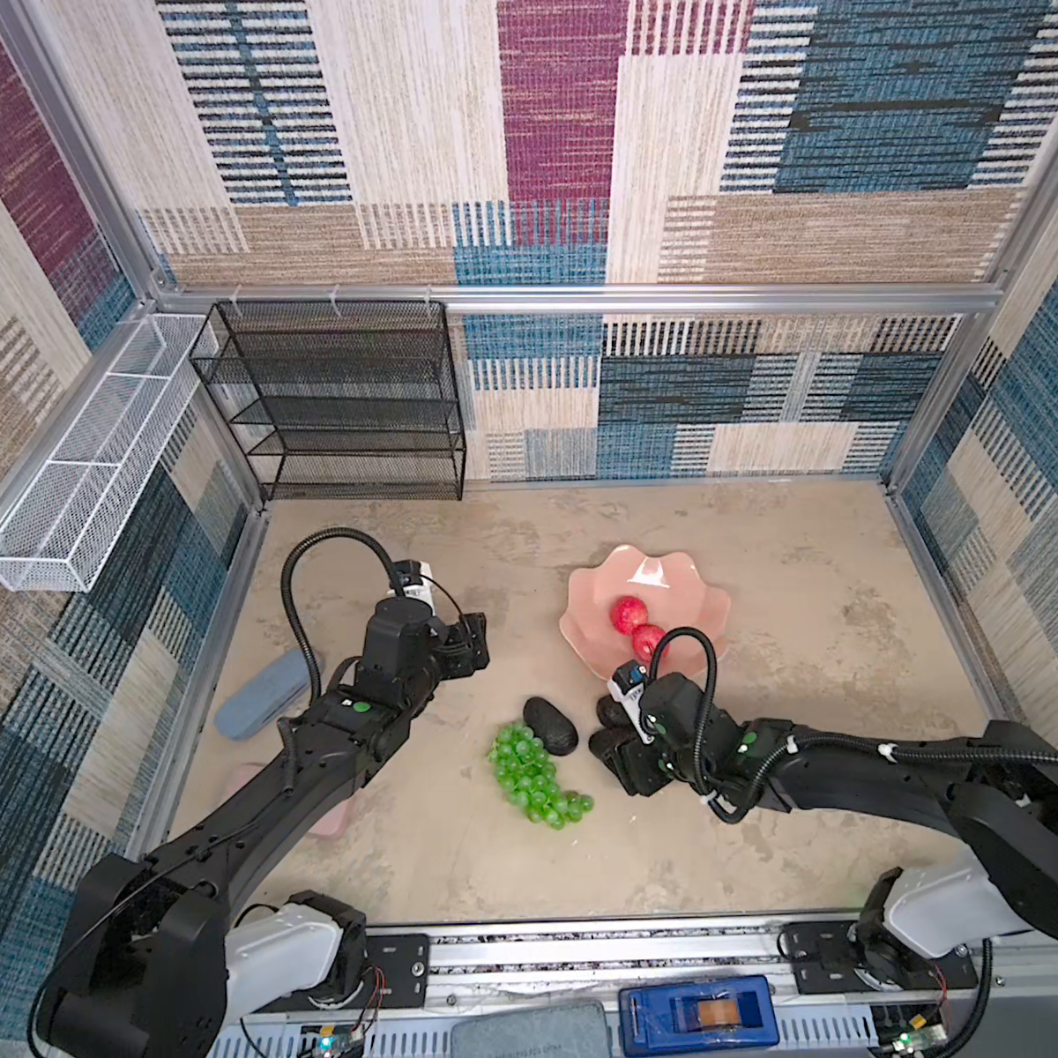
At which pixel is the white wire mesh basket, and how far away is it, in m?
(55, 532), 0.718 m
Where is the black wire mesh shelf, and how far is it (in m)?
(331, 399), 1.123 m
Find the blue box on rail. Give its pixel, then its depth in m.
(734, 1012), 0.673 m
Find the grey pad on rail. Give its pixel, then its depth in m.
(580, 1030), 0.688 m
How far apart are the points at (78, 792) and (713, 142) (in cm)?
109.8
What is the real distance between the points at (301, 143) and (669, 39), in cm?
44.5
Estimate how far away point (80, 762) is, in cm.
80.7
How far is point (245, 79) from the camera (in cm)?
75.8
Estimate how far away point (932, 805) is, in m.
0.492
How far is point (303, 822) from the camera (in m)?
0.530
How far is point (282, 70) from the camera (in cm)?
75.3
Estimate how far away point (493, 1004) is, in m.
0.735
